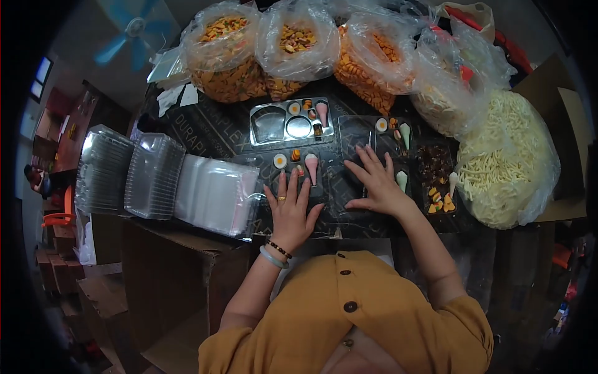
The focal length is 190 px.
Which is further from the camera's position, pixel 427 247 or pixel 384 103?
pixel 384 103

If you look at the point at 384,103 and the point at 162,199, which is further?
the point at 384,103

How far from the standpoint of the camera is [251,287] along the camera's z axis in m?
0.327

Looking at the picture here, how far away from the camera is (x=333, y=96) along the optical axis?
466 millimetres

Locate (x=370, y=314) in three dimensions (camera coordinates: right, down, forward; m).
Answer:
(0.083, 0.172, 0.206)

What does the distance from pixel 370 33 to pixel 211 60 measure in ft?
1.143

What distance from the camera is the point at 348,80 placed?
1.345 ft

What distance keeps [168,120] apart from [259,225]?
451mm

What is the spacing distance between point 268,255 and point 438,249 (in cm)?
34.1

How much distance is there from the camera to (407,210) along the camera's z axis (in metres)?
0.333

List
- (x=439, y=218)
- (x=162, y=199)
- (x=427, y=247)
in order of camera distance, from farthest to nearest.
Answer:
(x=439, y=218) → (x=162, y=199) → (x=427, y=247)

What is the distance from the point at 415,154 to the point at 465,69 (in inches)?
11.62

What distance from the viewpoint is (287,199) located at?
0.378 metres

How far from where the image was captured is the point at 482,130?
34.2cm

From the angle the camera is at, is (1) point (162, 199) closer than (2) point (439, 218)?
Yes

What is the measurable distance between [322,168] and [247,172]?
6.84 inches

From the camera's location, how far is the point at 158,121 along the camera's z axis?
1.447 feet

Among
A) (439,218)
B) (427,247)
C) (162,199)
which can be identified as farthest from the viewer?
(439,218)

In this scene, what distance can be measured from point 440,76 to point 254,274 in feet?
1.829

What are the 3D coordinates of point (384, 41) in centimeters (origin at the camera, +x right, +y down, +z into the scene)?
(22.4, -42.6, 41.0)

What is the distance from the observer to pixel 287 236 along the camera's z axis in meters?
0.360

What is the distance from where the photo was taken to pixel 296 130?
1.422 ft

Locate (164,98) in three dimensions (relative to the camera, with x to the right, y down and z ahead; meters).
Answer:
(-0.503, -0.308, 0.473)
